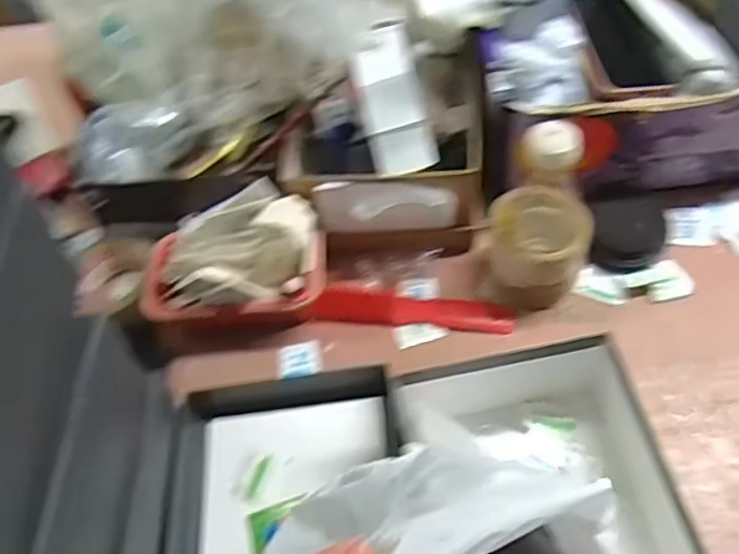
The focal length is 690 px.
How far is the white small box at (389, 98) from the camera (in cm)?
65.9
